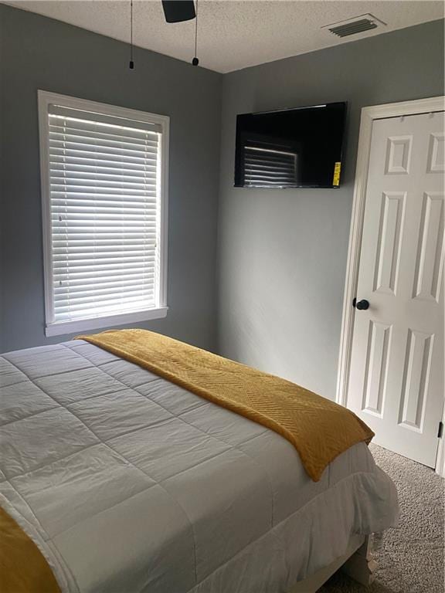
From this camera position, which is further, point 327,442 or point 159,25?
point 159,25

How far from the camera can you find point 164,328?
372 cm

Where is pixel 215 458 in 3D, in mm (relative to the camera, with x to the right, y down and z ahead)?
(-23, 513, 1454)

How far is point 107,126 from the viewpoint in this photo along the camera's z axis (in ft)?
10.3

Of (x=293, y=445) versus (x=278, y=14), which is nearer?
(x=293, y=445)

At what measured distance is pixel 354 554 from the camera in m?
1.95

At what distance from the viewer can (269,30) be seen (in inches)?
111

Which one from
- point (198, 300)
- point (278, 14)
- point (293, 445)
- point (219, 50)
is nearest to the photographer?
point (293, 445)

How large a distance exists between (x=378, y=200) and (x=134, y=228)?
173cm

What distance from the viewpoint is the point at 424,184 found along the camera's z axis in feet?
8.94

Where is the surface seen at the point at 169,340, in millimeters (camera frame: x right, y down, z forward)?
(-301, 252, 2607)

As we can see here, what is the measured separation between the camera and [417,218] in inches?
109

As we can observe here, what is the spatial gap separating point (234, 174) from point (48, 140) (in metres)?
1.49

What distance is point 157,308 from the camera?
11.9 feet

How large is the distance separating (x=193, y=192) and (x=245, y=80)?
960 millimetres

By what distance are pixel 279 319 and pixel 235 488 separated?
2.33 meters

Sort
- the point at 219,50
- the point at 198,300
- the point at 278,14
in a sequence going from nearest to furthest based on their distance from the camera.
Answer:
the point at 278,14
the point at 219,50
the point at 198,300

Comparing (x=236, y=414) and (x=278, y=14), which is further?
(x=278, y=14)

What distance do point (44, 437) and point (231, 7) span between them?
2372 mm

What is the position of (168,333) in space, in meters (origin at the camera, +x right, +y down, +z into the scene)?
(-0.44, 0.31, 3.77)

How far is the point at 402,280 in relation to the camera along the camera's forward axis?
9.46 feet

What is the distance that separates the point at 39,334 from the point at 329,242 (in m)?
2.06

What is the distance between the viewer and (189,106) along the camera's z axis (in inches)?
141
